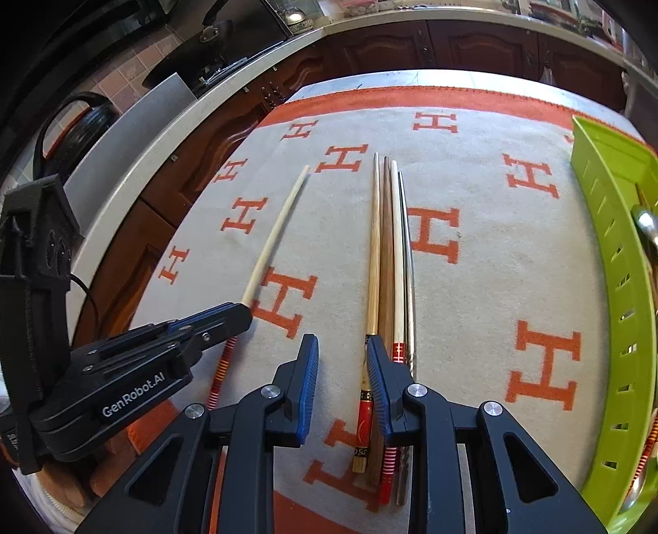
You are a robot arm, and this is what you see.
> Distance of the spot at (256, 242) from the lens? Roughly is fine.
Its depth is about 0.21 m.
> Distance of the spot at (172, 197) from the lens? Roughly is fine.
Its depth is about 0.35 m.
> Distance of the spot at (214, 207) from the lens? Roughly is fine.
Its depth is about 0.26 m.
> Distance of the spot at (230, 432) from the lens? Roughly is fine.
Its depth is about 0.06 m.
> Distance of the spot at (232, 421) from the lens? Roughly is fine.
Its depth is about 0.07 m.
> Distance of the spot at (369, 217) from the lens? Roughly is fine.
Its depth is about 0.18 m.
